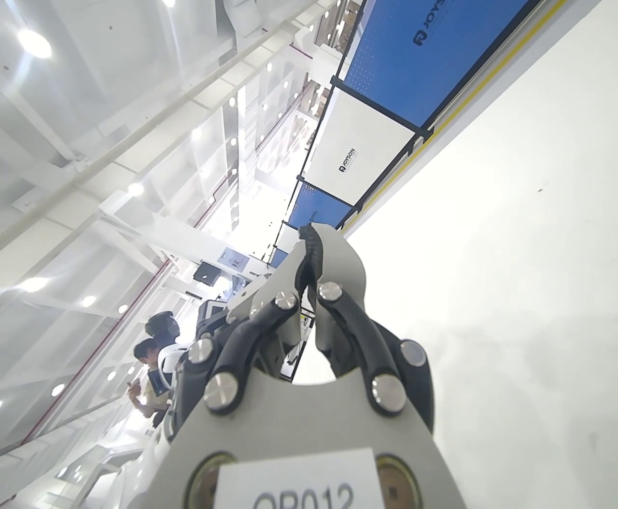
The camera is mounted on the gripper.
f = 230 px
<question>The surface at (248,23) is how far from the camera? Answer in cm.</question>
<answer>about 719.4 cm</answer>
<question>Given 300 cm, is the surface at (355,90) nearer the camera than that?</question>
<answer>yes</answer>
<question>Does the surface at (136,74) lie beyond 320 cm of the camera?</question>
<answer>yes</answer>
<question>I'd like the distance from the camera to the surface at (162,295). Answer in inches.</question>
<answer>about 300.2 in</answer>
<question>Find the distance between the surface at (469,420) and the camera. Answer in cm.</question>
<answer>about 16.2 cm</answer>
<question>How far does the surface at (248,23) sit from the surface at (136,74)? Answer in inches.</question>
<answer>about 167.8 in</answer>
